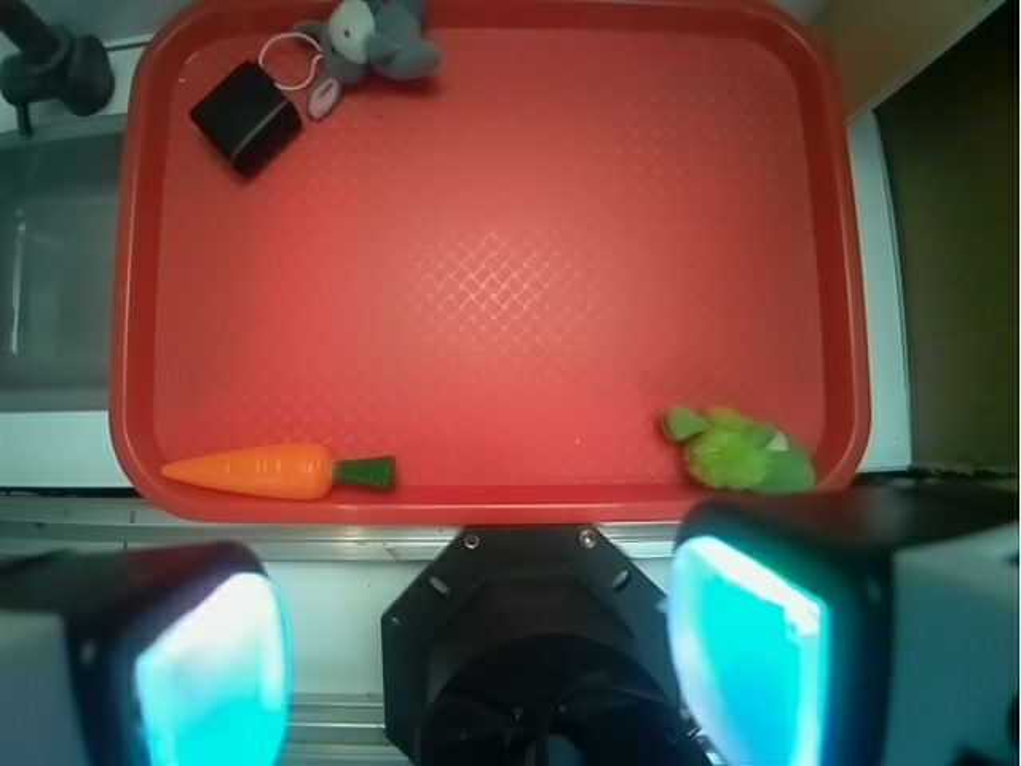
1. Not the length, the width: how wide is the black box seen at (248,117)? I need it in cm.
4.7 centimetres
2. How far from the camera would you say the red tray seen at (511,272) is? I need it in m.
0.291 metres
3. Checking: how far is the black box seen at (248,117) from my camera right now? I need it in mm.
270 millimetres
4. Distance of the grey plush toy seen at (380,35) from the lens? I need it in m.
0.261 metres
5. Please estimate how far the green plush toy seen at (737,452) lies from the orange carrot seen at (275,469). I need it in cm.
22.9 centimetres
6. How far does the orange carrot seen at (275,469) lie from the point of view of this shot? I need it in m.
0.262 metres
